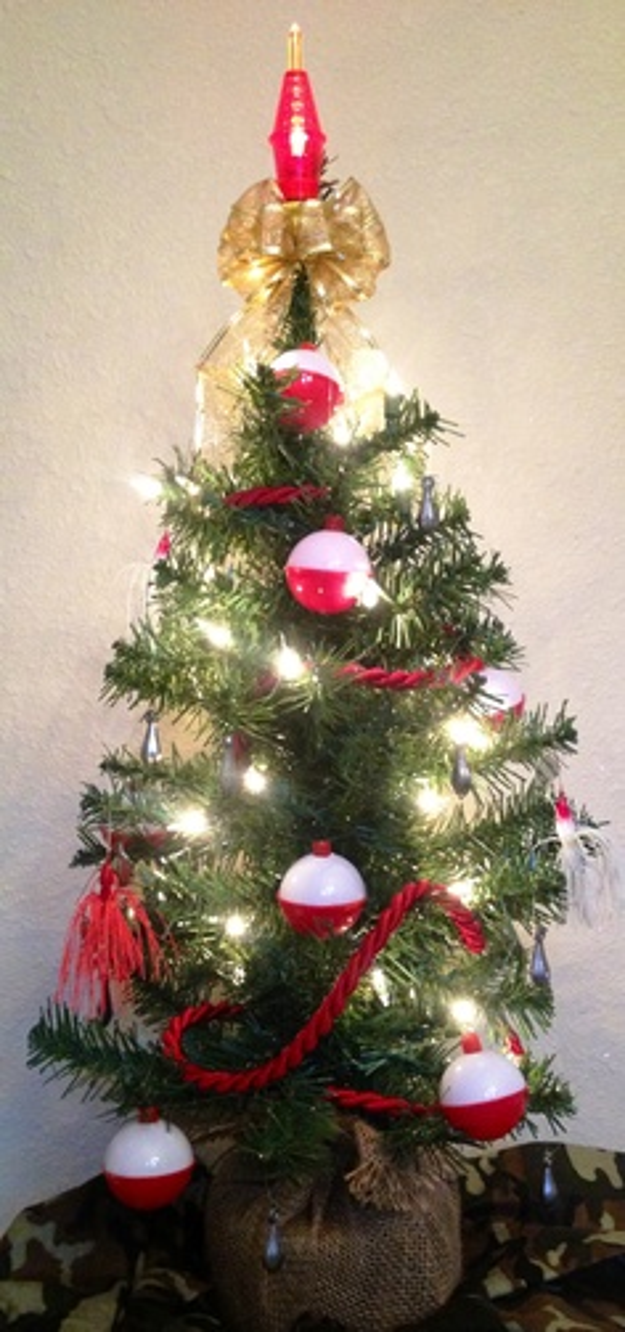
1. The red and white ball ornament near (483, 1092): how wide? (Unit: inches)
approximately 1.8 inches
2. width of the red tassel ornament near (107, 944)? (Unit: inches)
approximately 2.2 inches
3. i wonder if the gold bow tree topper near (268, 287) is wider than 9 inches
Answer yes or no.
no
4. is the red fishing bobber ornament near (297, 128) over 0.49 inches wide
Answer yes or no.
yes
